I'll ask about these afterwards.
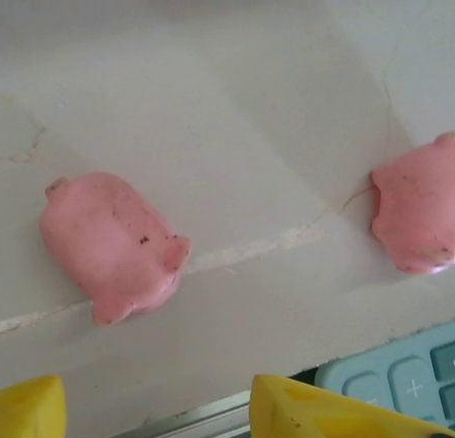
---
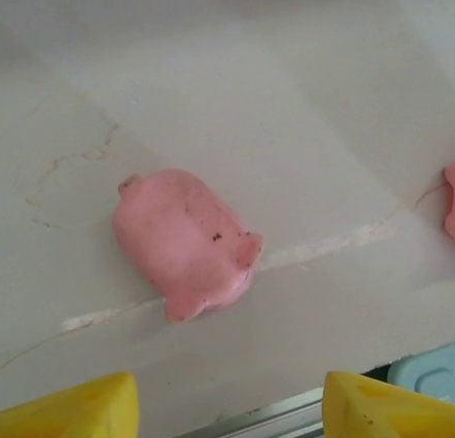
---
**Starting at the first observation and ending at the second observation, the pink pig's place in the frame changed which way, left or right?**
Right.

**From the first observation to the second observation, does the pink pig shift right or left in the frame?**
Right.

